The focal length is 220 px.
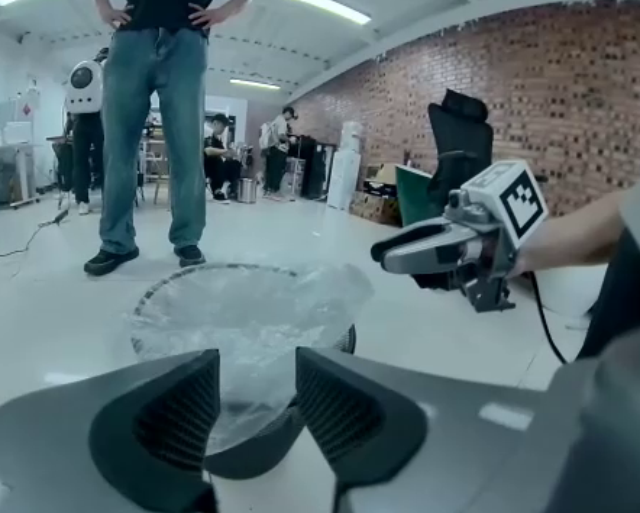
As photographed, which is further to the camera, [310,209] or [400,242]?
[310,209]

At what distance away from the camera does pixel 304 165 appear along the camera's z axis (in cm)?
408.7

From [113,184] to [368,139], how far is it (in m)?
3.397

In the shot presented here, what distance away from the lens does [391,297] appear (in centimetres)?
94.4

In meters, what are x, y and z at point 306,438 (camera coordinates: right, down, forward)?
(-0.008, 0.328, 0.337)

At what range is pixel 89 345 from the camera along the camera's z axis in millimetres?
318

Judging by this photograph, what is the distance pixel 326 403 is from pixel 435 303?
103.5cm

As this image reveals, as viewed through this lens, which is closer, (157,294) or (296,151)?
(157,294)

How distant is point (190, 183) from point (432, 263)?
836 mm

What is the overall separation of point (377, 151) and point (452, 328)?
2.911m

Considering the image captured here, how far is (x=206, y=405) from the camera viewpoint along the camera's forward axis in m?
0.077

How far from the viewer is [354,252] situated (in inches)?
57.05

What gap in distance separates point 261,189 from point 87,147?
2637mm

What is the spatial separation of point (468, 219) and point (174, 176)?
910mm

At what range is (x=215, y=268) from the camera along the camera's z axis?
0.295 metres

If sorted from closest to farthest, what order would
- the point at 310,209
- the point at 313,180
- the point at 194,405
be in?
the point at 194,405 → the point at 310,209 → the point at 313,180

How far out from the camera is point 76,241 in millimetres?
737

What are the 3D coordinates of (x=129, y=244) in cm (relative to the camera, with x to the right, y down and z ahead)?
(-78.3, -4.7, 69.1)

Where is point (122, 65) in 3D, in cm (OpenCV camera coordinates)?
(-60.0, -64.0, 37.7)

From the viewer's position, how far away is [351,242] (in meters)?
1.662

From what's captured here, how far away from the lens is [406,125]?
8.586 feet

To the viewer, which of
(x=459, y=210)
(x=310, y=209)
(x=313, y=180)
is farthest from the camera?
(x=313, y=180)

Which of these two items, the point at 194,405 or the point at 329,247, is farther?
the point at 329,247
